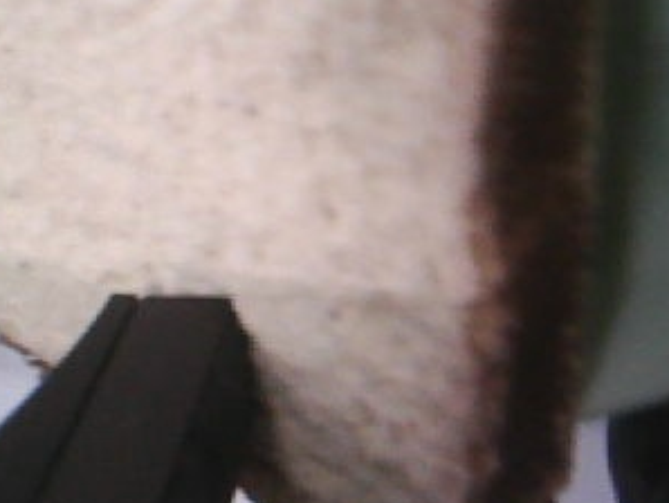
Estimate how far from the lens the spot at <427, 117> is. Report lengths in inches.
It's about 3.4 in away.
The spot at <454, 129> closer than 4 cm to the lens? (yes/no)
no
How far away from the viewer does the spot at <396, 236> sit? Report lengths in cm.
It's about 9.3 cm away.
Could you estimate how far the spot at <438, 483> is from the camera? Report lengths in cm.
10.0 cm or so.
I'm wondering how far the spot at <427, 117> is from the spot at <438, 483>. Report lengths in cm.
They're about 3.4 cm apart.
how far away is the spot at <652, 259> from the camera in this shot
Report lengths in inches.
Maybe 3.9 in.
